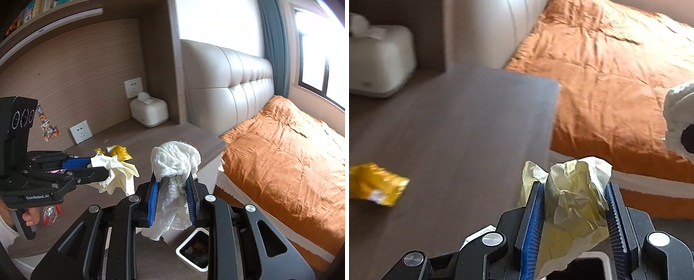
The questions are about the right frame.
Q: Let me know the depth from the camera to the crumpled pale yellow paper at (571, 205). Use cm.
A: 10.6 centimetres
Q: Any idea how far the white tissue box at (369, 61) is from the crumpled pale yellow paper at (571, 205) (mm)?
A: 376 millimetres
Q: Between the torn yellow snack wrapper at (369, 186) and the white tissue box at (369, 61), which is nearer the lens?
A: the torn yellow snack wrapper
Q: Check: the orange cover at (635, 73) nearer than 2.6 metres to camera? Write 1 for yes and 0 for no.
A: 1
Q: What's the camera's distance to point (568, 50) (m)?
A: 1.128 metres
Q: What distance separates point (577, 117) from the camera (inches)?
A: 31.7 inches
